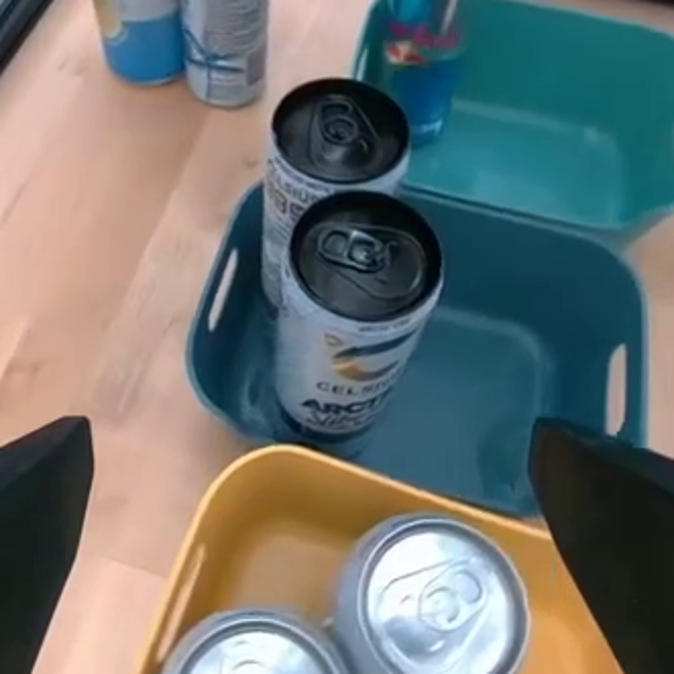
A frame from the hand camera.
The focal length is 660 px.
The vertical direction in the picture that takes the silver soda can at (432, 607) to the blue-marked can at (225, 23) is up.
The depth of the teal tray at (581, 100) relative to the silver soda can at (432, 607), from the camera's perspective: farther.
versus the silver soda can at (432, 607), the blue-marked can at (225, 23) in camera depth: farther
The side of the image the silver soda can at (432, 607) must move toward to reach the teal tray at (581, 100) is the right.
